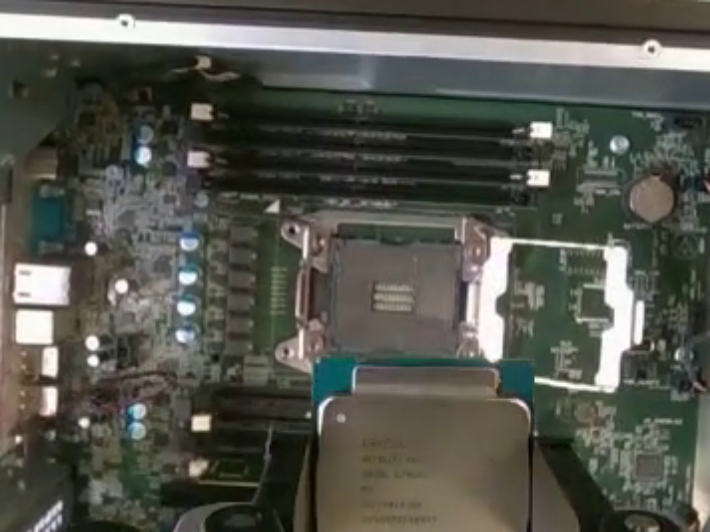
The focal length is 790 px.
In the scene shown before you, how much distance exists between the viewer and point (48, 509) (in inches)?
13.42

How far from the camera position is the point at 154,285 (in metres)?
0.36

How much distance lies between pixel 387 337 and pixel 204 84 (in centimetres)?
13.9

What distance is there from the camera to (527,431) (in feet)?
0.53

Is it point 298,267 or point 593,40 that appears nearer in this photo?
point 593,40

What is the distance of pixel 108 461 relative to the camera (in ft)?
1.20

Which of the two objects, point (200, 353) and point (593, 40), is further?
point (200, 353)

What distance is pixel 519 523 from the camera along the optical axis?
16.1 cm

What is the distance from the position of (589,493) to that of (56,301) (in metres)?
0.26

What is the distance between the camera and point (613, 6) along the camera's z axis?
0.662 feet

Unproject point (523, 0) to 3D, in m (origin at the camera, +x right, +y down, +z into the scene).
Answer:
(0.044, -0.069, 0.202)

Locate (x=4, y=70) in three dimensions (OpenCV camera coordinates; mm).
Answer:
(-112, -63, 249)

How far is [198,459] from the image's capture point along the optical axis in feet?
1.15

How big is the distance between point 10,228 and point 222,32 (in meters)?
0.17

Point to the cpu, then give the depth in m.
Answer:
(421, 489), 0.161 m

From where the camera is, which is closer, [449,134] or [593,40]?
[593,40]

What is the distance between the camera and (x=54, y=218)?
1.145ft

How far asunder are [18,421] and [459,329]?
19.6 cm
